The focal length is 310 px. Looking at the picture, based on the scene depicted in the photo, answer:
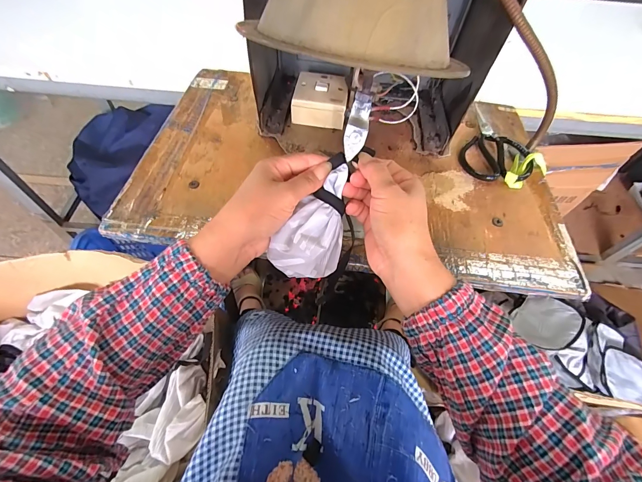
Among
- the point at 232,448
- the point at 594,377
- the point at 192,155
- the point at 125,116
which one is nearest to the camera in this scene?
the point at 232,448

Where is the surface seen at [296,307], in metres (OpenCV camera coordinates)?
(-0.088, 0.242, 1.132)

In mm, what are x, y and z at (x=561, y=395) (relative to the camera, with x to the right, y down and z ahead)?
(173, 111, 223)

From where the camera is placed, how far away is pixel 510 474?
0.734 feet

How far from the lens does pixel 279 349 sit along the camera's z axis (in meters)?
0.438

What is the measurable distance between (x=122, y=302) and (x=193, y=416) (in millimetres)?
341

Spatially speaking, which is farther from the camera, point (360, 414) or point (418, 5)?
point (360, 414)

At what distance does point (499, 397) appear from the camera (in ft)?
0.750

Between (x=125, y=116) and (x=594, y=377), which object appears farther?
(x=125, y=116)

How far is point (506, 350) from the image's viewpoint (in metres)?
0.230

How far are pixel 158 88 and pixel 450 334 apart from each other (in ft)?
5.118

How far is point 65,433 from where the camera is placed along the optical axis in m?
0.232

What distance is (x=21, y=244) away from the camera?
4.046 feet

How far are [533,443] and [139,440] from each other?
1.785 feet

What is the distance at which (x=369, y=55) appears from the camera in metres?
0.234

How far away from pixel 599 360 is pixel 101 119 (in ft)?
6.319

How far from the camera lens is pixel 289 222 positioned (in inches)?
11.60

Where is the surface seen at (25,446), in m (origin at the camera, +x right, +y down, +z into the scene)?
(-0.201, 0.140, 0.210)

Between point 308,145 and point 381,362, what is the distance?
34.3 cm

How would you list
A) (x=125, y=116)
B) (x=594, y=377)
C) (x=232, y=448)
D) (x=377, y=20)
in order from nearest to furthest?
(x=377, y=20)
(x=232, y=448)
(x=594, y=377)
(x=125, y=116)

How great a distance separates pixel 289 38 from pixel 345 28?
46 millimetres

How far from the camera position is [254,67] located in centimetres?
42.4
